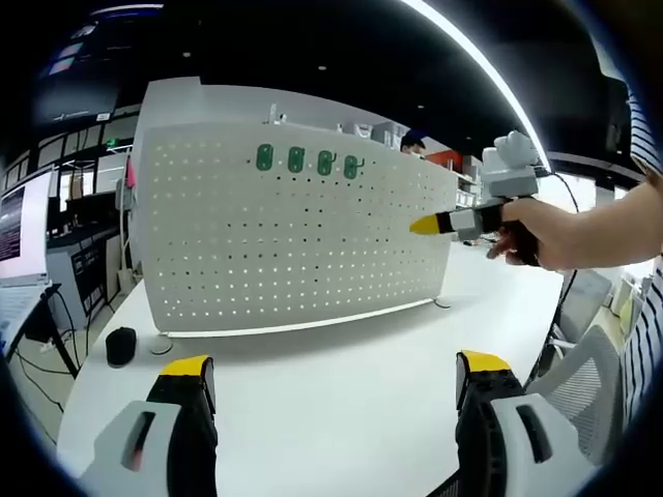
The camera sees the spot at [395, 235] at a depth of 465 mm.
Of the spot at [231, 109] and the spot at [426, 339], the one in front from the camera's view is the spot at [426, 339].
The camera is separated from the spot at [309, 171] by 351 mm.
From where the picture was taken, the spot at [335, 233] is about 402 mm away.
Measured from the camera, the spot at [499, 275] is 884 mm away.
